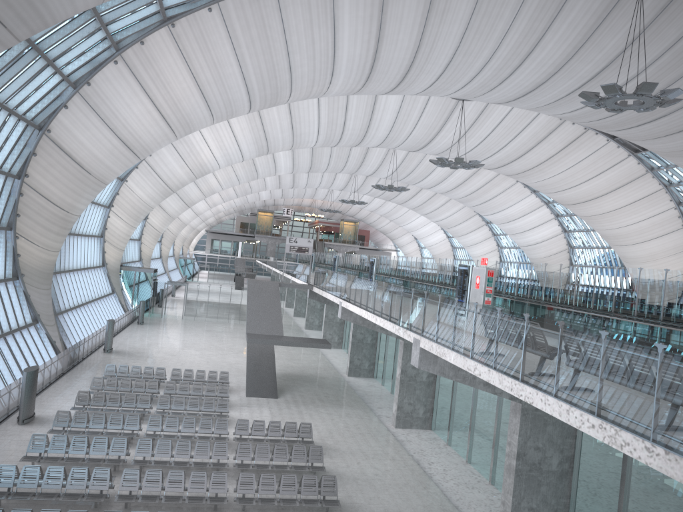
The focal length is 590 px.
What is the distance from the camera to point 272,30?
82.7ft

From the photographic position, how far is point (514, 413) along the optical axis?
14785 mm

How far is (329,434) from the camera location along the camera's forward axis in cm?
2223

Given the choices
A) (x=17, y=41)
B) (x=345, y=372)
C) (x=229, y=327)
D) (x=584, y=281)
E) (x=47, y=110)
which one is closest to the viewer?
(x=17, y=41)

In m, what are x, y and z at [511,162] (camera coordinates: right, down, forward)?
(14.69, -8.08, 51.00)

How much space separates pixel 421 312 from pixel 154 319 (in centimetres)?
3952

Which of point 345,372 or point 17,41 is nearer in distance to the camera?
point 17,41

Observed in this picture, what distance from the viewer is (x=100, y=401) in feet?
70.3

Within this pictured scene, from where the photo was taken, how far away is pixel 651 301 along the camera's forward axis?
15.4 meters

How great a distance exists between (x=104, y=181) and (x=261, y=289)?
9.39 metres

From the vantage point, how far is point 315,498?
16.2 m

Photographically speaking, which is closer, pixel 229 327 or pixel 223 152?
pixel 223 152

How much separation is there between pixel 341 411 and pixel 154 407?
25.7ft

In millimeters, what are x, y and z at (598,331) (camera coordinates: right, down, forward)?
(3211, 945, 7386)

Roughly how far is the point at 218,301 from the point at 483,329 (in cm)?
4337

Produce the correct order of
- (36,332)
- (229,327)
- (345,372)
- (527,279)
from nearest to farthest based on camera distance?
1. (527,279)
2. (36,332)
3. (345,372)
4. (229,327)

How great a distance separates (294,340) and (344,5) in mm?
14409

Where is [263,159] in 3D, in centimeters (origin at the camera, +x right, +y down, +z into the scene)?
(-825, -1023, 6276)

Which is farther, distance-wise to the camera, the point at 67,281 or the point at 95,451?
the point at 67,281

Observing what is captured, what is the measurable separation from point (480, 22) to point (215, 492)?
2252 centimetres

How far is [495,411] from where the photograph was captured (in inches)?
756

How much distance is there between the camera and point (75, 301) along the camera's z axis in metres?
35.5

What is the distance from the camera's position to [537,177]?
173 feet
